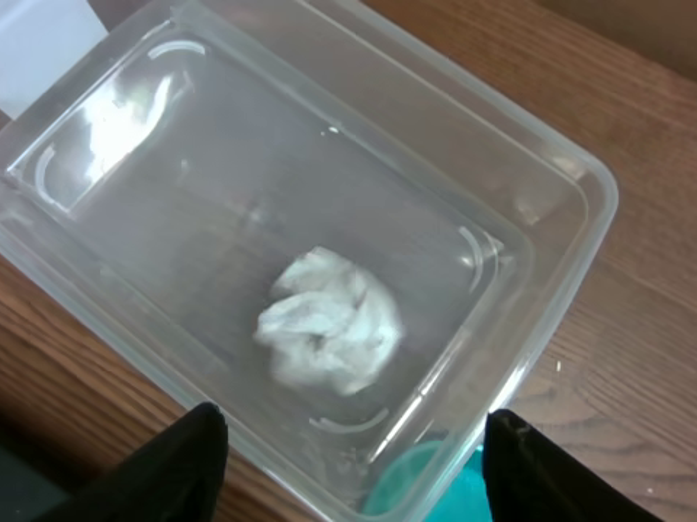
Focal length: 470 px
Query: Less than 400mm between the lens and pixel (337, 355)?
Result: yes
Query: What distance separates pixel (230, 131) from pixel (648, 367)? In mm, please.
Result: about 308mm
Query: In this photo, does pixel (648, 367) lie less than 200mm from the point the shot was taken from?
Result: no
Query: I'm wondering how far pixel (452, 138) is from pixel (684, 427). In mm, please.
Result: about 220mm
